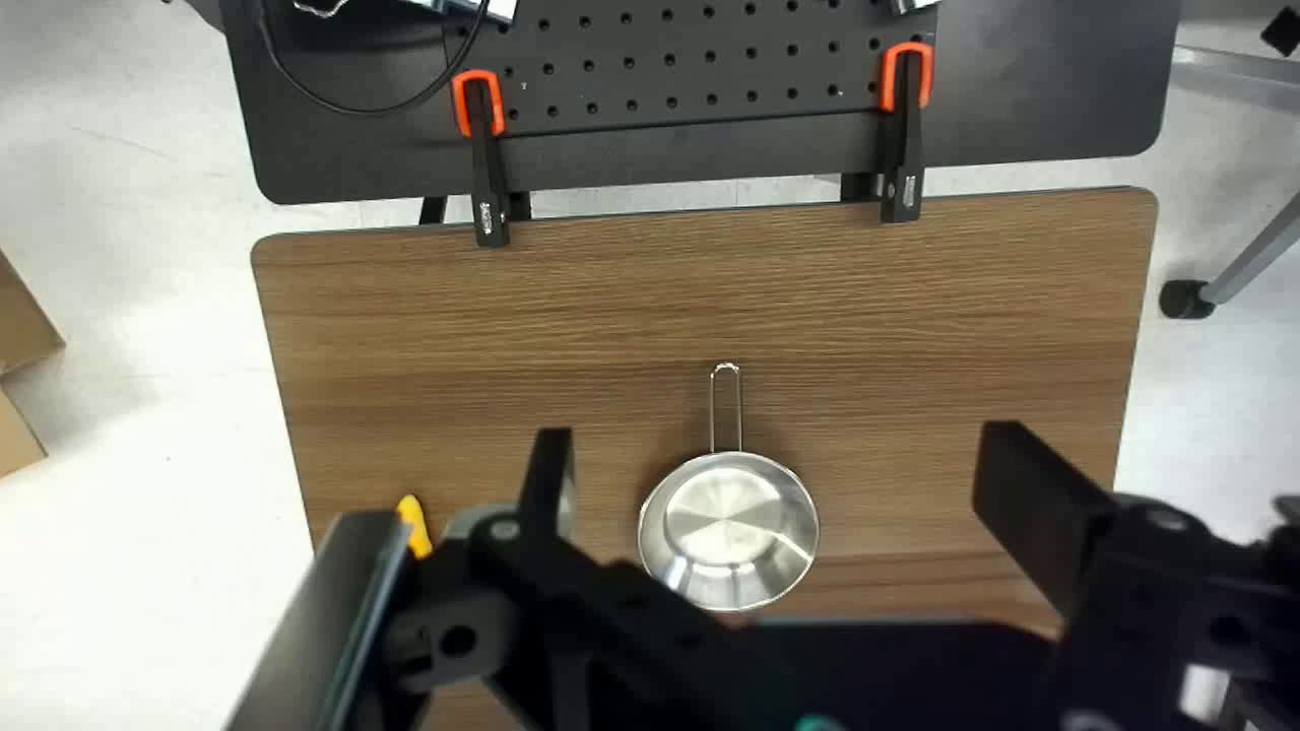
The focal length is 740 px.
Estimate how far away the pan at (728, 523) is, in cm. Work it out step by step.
Real size ≈ 12.2 cm
Edges: (679, 465), (818, 538)
Apparent size = √((818 - 679)² + (538 - 465)²) = 157 px
Distance from the camera = focal length × real size / apparent size = 740 × 12.2 / 157 = 57.5 cm
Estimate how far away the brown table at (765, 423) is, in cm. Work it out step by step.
Real size ≈ 62.6 cm
Edges: (293, 451), (1124, 403)
Apparent size = √((1124 - 293)² + (451 - 403)²) = 832 px
Distance from the camera = focal length × real size / apparent size = 740 × 62.6 / 832 = 55.7 cm
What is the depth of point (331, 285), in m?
0.525
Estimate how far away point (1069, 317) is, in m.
0.532
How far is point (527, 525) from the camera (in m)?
0.119
